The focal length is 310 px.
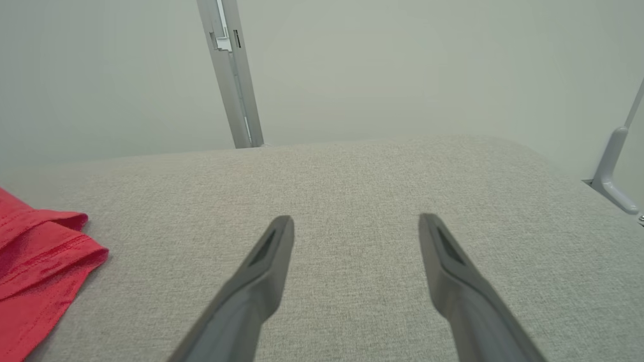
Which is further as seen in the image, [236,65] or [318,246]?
[236,65]

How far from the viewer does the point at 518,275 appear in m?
0.23

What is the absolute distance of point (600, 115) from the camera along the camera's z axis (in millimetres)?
774

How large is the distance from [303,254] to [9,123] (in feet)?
3.04

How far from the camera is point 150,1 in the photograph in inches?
26.00

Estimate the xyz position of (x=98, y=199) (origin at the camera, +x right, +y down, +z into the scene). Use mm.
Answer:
(-250, 21, 363)

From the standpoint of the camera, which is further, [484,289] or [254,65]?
[254,65]

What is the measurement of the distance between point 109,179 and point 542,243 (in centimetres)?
48.7

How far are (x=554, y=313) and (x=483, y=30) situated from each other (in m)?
0.67

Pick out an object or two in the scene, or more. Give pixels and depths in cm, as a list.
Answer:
- partition post [227,60]: 71.9 cm

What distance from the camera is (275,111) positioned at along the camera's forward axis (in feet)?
2.57

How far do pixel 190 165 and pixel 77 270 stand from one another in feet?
0.66

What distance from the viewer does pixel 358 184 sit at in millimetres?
354

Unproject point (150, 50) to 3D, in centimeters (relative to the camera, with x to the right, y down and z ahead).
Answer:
(-36.6, -27.9, 70.4)

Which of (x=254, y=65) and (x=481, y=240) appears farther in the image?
(x=254, y=65)

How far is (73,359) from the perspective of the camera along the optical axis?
0.649ft

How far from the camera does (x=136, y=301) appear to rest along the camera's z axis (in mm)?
231

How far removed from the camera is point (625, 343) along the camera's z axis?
0.578 feet
